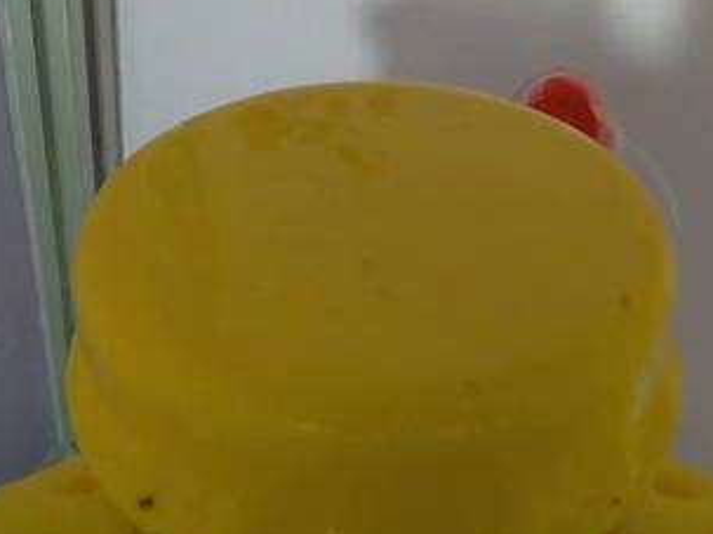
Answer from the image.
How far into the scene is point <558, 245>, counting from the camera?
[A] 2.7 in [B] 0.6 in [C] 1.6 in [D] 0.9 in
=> A
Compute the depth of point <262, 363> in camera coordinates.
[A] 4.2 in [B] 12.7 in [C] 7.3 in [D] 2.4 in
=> D
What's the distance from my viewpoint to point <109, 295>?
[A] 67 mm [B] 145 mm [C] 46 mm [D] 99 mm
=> A
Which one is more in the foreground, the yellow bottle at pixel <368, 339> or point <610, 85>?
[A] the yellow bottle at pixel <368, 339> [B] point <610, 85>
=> A
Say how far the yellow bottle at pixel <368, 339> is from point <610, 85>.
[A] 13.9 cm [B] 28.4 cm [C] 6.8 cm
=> B
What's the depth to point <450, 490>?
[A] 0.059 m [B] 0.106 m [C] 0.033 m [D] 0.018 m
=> A
